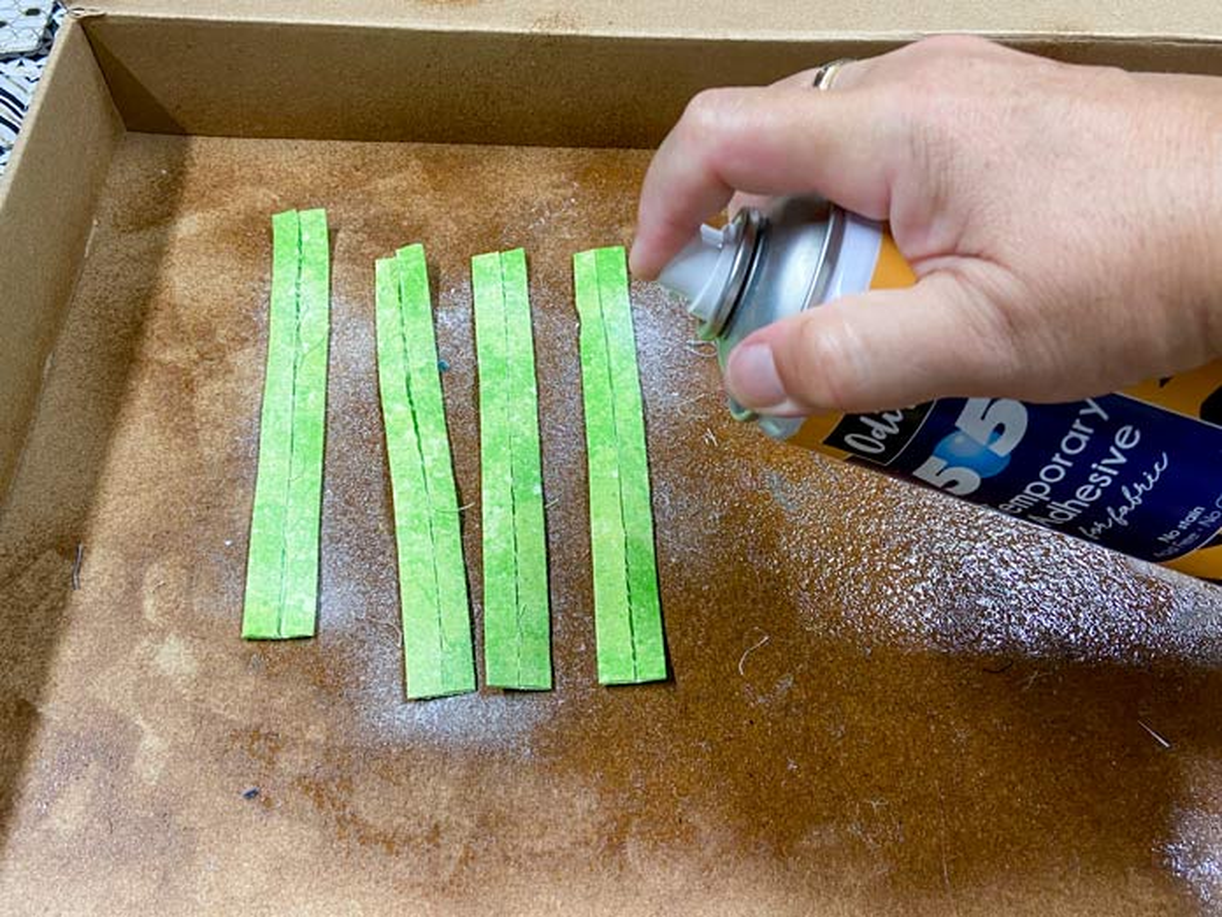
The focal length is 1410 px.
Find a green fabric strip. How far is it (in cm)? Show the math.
Location: (422, 485)
Endpoints: (401, 250), (443, 693)
Size in pixels = sqrt((443 - 401)**2 + (693 - 250)**2) = 445 px
Actual size ~ 12.5 cm
Distance = focal length * actual size / size in pixels = 1410 * 12.5 / 445 = 39.6 cm
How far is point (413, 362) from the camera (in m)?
0.419
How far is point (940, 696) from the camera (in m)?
0.373
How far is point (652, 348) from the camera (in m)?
0.428
